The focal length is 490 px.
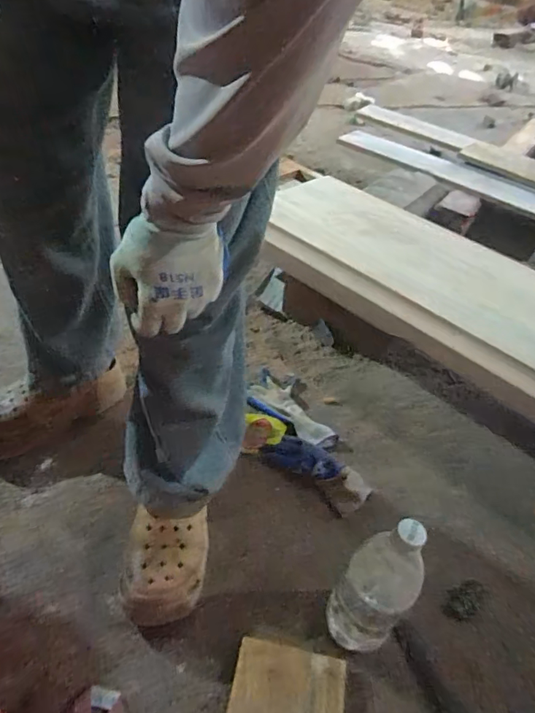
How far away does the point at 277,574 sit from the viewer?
0.706 meters

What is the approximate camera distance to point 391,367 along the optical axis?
1042mm

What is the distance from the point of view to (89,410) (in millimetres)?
824

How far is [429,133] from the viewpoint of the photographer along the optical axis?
1753 mm

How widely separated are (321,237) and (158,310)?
773 mm

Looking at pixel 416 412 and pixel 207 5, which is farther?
pixel 416 412

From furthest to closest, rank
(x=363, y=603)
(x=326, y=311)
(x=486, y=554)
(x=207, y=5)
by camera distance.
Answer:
(x=326, y=311) → (x=486, y=554) → (x=363, y=603) → (x=207, y=5)

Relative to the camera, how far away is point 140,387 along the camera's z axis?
598 millimetres

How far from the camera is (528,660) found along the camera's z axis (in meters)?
0.647

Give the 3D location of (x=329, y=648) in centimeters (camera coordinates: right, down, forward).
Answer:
(8.0, 38.1, 63.8)

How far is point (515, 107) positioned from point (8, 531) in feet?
8.960

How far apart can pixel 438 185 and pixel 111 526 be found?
4.040 ft

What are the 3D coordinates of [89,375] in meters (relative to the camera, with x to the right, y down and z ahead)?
(-0.298, 0.032, 0.820)

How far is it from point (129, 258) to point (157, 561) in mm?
403

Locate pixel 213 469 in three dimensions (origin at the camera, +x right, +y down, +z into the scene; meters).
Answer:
(-0.076, 0.159, 0.688)

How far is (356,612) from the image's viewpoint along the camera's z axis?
0.563m

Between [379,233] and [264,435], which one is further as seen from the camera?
[379,233]

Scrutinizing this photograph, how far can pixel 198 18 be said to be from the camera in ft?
0.816

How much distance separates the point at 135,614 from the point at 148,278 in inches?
16.49

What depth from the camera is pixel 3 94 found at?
47.2 centimetres

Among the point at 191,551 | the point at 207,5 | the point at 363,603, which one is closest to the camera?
the point at 207,5

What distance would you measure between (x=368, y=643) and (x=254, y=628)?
15.0 centimetres

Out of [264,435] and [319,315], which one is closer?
[264,435]
